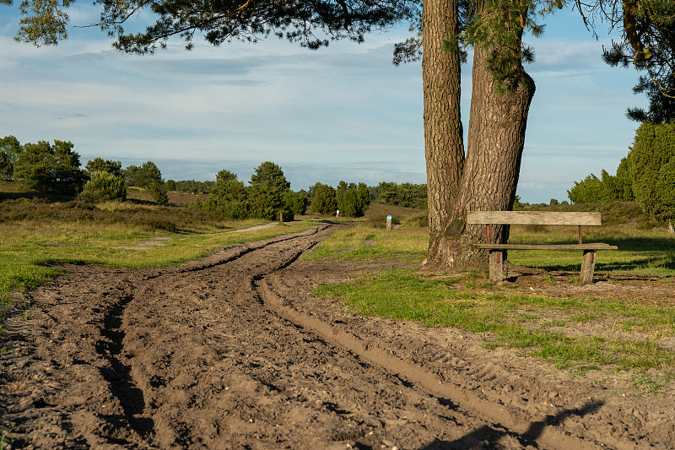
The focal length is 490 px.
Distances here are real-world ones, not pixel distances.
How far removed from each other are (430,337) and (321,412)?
2542 mm

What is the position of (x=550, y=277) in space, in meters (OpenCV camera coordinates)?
(4.03, 0.99, 9.23)

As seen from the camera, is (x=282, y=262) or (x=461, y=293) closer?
(x=461, y=293)

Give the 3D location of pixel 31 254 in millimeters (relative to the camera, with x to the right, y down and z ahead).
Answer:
(-8939, 863, 14266)

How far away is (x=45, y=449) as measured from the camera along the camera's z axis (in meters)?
2.89

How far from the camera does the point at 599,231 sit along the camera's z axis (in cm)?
2875

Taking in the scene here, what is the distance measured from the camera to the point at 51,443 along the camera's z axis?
297 cm

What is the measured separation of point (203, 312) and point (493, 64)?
21.7 ft

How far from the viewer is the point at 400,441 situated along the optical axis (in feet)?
9.88

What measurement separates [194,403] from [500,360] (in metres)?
2.87

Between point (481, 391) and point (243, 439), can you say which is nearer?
point (243, 439)

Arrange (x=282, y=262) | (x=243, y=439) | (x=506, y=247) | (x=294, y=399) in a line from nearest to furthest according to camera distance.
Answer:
1. (x=243, y=439)
2. (x=294, y=399)
3. (x=506, y=247)
4. (x=282, y=262)

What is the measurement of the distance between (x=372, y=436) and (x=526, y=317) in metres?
3.96

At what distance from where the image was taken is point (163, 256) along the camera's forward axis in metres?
16.2

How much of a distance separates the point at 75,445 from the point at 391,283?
22.7 ft

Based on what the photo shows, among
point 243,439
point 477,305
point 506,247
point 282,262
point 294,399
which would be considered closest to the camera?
point 243,439

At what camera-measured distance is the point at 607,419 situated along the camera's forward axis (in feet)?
11.2

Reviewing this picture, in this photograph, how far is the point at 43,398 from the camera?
12.3 feet

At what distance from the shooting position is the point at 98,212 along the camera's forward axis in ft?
110

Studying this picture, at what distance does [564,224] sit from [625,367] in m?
4.97

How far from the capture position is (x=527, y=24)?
856 cm

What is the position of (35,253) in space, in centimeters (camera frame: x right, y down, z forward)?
(-906, 86, 1466)

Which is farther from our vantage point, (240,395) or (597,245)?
(597,245)
